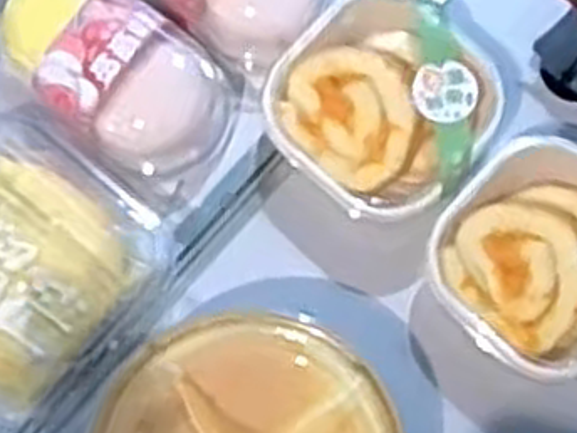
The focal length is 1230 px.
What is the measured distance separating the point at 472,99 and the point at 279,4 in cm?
12.7

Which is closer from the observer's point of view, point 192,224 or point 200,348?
point 200,348

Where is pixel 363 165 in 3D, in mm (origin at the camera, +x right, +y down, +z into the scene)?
(40, -27, 657)

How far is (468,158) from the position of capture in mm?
647

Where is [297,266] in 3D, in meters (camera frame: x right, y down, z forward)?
(0.005, 0.028, 0.703)

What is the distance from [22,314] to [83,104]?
0.380 feet

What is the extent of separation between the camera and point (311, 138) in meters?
0.669

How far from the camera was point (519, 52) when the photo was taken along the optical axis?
2.342 ft

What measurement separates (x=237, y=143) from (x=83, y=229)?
109 millimetres

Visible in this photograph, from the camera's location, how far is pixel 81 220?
653 millimetres

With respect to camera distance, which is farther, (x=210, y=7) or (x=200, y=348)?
(x=210, y=7)

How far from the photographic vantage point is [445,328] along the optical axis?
0.689 meters

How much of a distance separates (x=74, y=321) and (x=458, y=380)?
21.4 centimetres

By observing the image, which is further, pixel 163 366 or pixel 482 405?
pixel 482 405

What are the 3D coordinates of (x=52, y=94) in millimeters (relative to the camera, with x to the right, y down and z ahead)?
(-126, -65, 668)

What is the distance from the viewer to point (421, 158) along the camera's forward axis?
2.226 ft

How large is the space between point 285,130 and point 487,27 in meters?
0.140

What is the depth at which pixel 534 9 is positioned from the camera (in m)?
0.719

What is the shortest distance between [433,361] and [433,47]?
0.573 feet

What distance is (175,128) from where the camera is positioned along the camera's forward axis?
2.258ft

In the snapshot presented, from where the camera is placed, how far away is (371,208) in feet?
2.289
